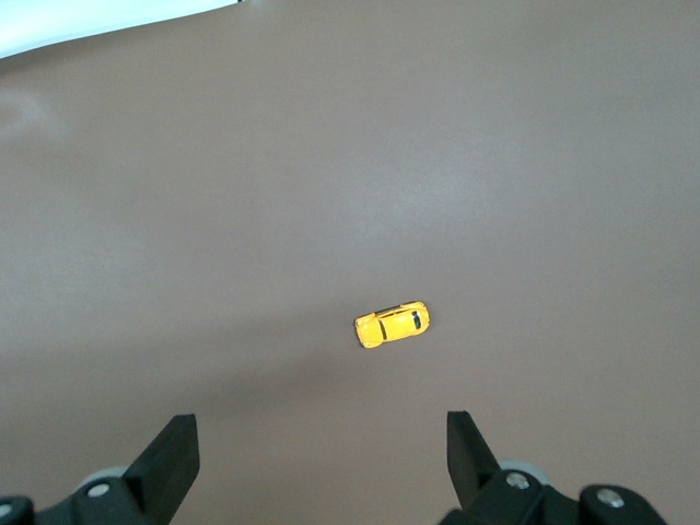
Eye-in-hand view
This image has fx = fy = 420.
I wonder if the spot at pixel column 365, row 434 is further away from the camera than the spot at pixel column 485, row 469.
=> yes
